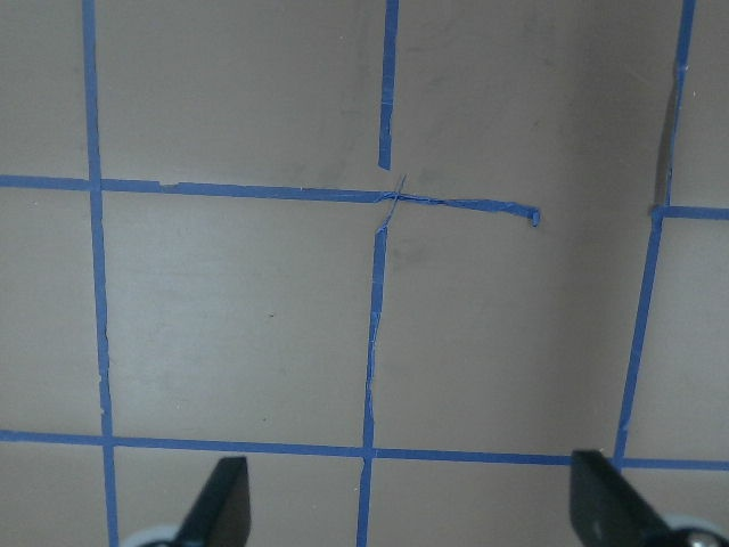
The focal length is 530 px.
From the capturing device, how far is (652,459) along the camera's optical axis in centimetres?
50.5

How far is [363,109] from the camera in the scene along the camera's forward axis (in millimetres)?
439

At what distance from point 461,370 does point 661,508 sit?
0.809ft

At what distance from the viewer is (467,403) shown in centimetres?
49.3

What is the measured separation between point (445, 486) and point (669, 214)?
1.050 ft

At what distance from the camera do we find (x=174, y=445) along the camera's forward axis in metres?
0.502

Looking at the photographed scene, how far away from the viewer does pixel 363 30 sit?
426mm

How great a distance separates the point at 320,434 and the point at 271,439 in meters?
0.047

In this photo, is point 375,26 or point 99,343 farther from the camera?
point 99,343

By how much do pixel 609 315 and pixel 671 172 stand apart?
0.434 feet

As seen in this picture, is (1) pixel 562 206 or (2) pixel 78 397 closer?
(1) pixel 562 206

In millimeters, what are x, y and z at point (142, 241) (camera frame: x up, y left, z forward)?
(28, 195, 461)

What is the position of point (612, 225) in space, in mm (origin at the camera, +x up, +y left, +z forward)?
(42, -213, 459)

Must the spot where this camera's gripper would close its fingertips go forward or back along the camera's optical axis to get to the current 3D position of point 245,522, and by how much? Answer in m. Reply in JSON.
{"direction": "back", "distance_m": 0.019}

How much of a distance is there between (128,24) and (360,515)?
482mm

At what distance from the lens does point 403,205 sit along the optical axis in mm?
455

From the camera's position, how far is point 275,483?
0.510m

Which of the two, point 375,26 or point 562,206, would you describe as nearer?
point 375,26

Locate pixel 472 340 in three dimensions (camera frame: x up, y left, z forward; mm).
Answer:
(-60, -95, 480)

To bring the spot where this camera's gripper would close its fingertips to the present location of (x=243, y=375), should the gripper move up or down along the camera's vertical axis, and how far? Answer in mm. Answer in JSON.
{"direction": "down", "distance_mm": 36}

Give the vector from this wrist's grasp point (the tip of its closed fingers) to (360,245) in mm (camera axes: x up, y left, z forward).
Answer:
(82, 17, 302)

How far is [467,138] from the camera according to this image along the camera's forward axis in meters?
0.444

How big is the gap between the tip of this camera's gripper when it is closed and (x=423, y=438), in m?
0.356

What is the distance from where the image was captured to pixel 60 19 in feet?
1.380
